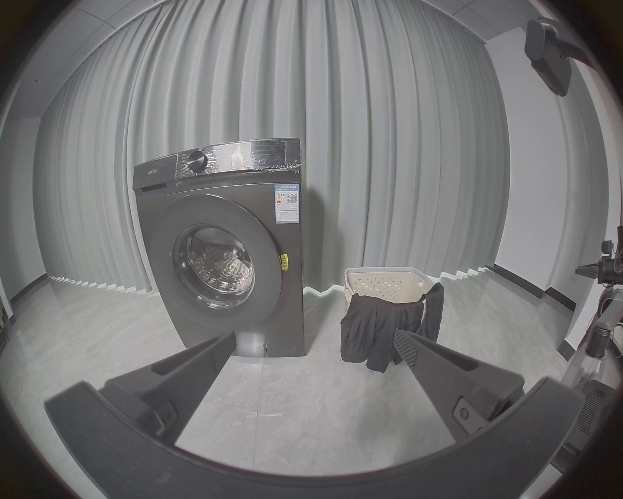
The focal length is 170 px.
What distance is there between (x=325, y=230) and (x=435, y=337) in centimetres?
80.4

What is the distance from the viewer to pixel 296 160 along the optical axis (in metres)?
0.420

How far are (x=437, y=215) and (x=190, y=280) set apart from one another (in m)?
1.641

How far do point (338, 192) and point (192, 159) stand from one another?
2.730 ft

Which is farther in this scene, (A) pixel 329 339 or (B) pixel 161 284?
(A) pixel 329 339

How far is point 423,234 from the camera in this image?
3.740ft

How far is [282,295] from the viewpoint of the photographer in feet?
1.827

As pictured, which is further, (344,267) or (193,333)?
(344,267)

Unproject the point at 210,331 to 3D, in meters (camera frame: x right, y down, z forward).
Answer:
(-0.418, 0.342, 0.597)

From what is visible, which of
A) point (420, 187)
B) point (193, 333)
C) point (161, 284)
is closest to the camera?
point (161, 284)

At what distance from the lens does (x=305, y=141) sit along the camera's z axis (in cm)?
91.4

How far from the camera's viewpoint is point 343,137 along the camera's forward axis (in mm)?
936

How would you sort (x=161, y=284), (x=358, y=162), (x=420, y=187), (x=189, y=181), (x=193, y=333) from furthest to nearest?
1. (x=420, y=187)
2. (x=358, y=162)
3. (x=193, y=333)
4. (x=161, y=284)
5. (x=189, y=181)

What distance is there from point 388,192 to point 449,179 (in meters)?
0.618

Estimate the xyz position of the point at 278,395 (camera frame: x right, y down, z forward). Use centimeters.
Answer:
(-12.2, 55.4, 50.9)

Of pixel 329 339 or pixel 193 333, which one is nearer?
pixel 193 333

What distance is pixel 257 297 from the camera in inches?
20.32

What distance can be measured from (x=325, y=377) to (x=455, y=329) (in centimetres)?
79.7

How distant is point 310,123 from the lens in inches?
34.59

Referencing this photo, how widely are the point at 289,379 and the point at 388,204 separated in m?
1.098

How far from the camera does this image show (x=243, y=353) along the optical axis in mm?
648

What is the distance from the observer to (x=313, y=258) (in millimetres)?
1121

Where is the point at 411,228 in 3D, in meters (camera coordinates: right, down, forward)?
(0.721, -0.147, 1.109)
